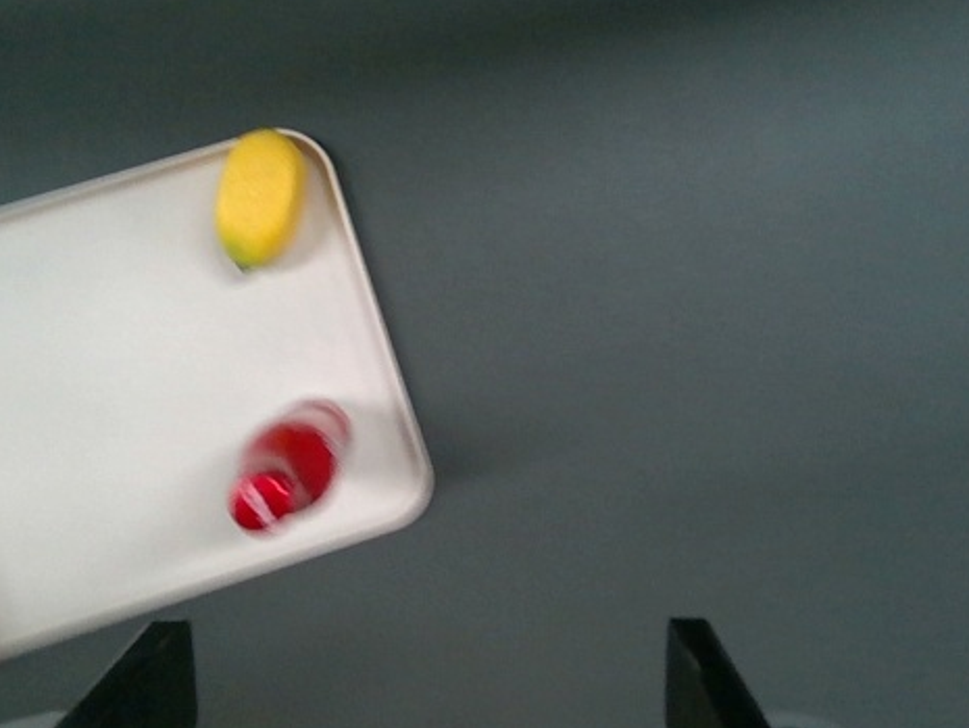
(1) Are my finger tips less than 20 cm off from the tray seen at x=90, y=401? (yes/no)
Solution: No.
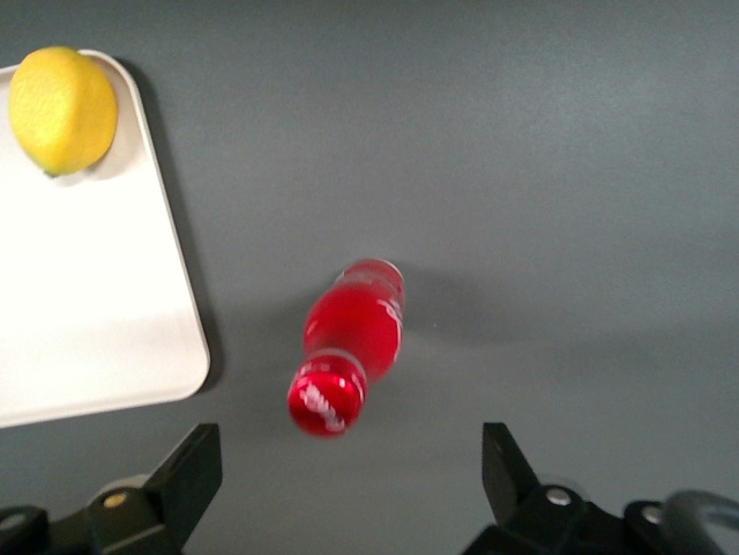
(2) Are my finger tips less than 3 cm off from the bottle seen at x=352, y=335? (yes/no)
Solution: No.
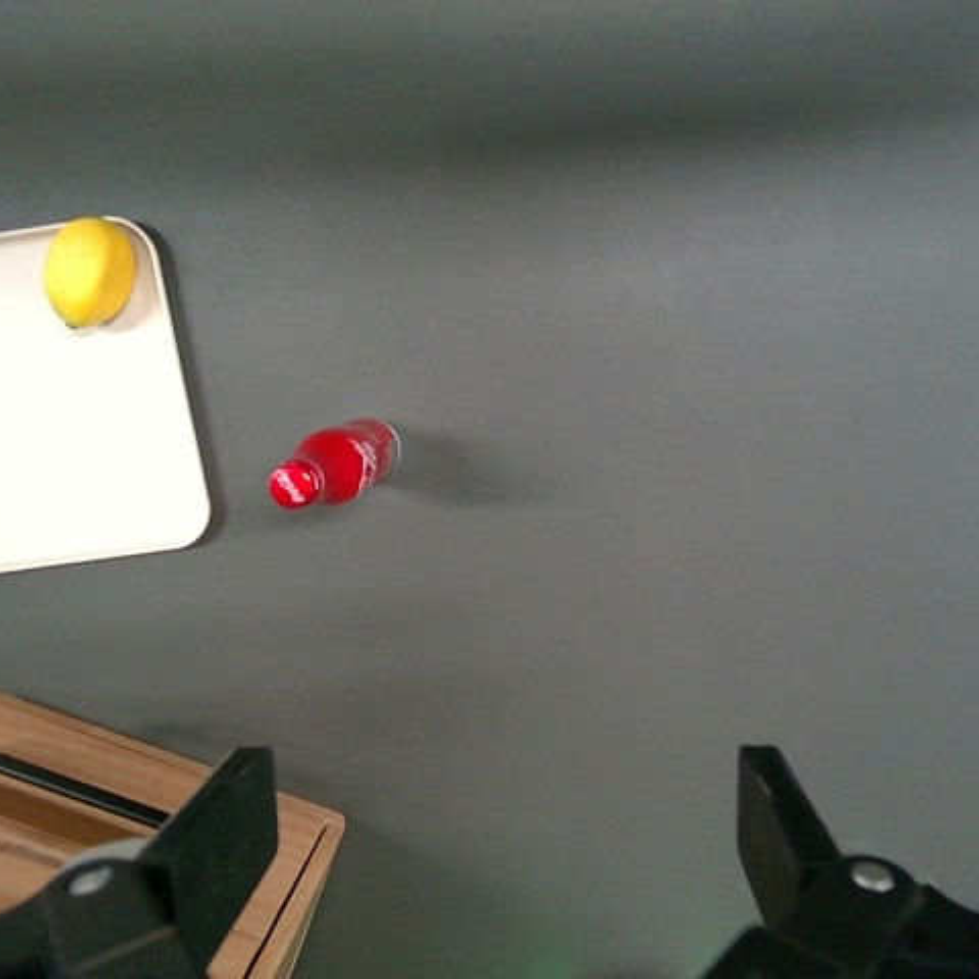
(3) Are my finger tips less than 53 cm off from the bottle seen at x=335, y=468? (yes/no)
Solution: Yes.
